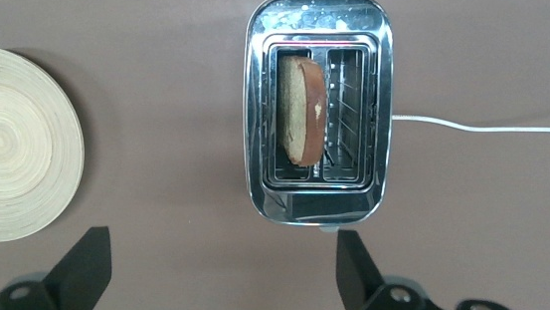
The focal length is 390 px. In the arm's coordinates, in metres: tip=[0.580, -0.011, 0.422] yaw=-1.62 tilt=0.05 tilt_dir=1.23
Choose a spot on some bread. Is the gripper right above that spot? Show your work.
Bread: at (302, 110)
Where the gripper would land: (252, 131)
Error right in the image: about 0.049 m
Error up in the image: about 0.027 m
Image right, in the arm's axes = (cos(yaw), sin(yaw)) = (cos(-1.62), sin(-1.62)) = (-0.049, -0.999)
Image up, in the arm's axes = (-sin(yaw), cos(yaw)) = (0.999, -0.049)
Move = error right * image right + error up * image up = 0.049 * (-0.049, -0.999) + 0.027 * (0.999, -0.049) = (0.025, -0.050) m
Target = tip + move = (0.580, -0.011) + (0.025, -0.050) = (0.605, -0.061) m
Length of the move = sqrt(0.025^2 + (-0.050)^2) = 0.056 m
Lined up (within 0.02 m)? 0.056 >= 0.02, so no
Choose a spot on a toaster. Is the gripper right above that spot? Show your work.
Toaster: at (318, 201)
Where the gripper would land: (252, 131)
Error right in the image: about 0.070 m
Error up in the image: about -0.077 m
Image right, in the arm's axes = (cos(yaw), sin(yaw)) = (cos(-1.62), sin(-1.62)) = (-0.049, -0.999)
Image up, in the arm's axes = (-sin(yaw), cos(yaw)) = (0.999, -0.049)
Move = error right * image right + error up * image up = 0.070 * (-0.049, -0.999) + (-0.077) * (0.999, -0.049) = (-0.080, -0.066) m
Target = tip + move = (0.580, -0.011) + (-0.080, -0.066) = (0.500, -0.077) m
Length of the move = sqrt((-0.080)^2 + (-0.066)^2) = 0.104 m
Lined up (within 0.02 m)? 0.104 >= 0.02, so no
